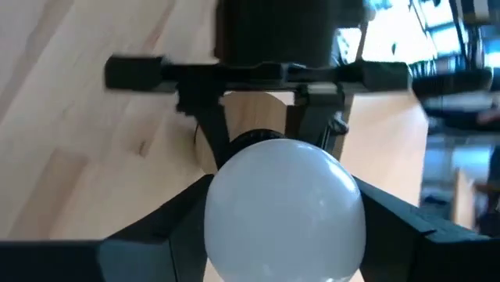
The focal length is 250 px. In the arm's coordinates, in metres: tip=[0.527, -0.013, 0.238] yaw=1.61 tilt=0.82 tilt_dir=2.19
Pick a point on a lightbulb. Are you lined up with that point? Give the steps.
Lightbulb: at (283, 207)
Going straight down, the gripper lands at: (123, 166)
Gap right in the image ≈ -0.024 m, after correcting for the viewing angle (in raw pixels, the point is right of the landing spot)
Gap up in the image ≈ -0.003 m
Image right, in the arm's axes = (cos(yaw), sin(yaw)) = (cos(1.61), sin(1.61)) = (-0.039, 0.999)
Image up, in the arm's axes = (-sin(yaw), cos(yaw)) = (-0.999, -0.039)
Move = gap right × image right + gap up × image up = -0.024 × (-0.039, 0.999) + (-0.003) × (-0.999, -0.039) = (0.004, -0.024) m
Target = tip + move = (0.527, -0.013) + (0.004, -0.024) = (0.531, -0.037) m
Distance to move = √(0.004² + (-0.024)²) = 0.024 m
Lined up (within 0.02 m)? 0.024 ≥ 0.02, so no
